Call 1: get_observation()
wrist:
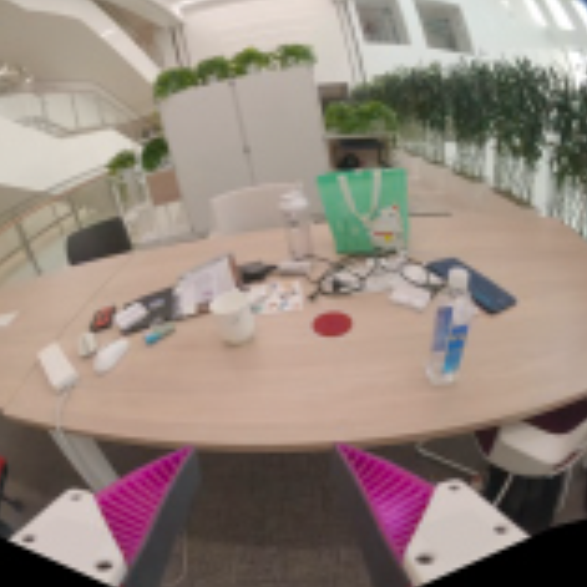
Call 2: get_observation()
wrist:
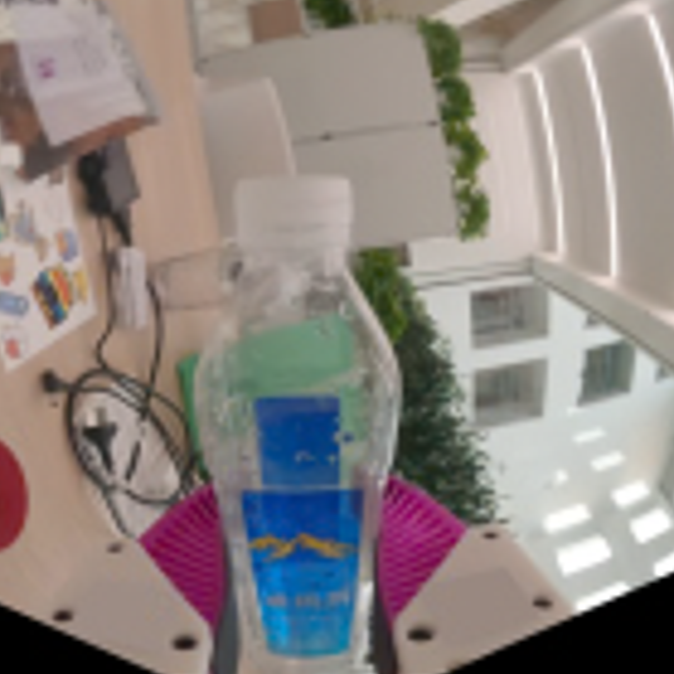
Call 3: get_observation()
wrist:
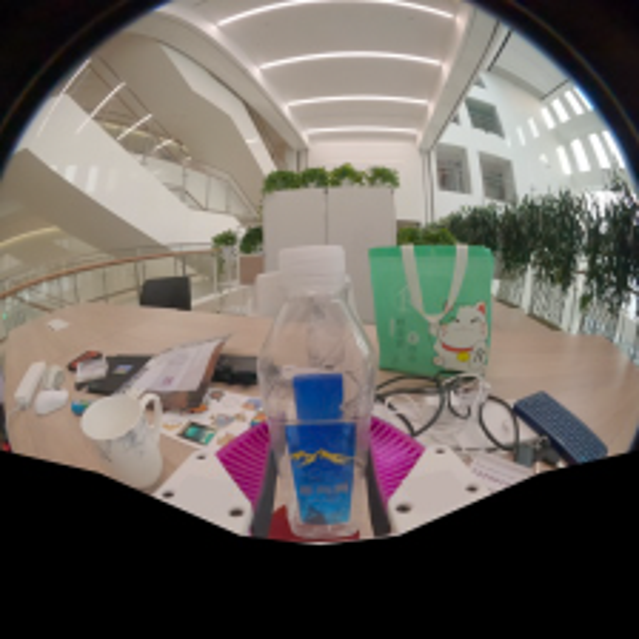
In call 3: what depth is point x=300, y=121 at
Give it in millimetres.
5156 millimeters
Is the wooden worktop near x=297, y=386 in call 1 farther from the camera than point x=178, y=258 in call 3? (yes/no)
No
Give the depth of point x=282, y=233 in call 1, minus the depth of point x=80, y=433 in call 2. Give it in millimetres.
973 millimeters
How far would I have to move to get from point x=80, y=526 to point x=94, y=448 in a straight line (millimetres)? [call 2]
80 millimeters
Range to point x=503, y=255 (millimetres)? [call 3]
2675 millimeters
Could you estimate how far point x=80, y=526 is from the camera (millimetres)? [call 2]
310 millimeters
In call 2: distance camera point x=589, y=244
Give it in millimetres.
5356 millimeters
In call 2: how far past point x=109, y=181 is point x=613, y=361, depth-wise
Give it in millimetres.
4786 millimeters
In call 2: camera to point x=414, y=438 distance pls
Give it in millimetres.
3452 millimeters
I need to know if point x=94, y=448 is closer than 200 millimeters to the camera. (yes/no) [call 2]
No
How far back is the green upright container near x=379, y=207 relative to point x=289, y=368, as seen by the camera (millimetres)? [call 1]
306 millimeters
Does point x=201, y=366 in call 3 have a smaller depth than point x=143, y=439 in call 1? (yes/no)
Yes
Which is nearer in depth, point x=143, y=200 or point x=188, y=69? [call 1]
Point x=188, y=69
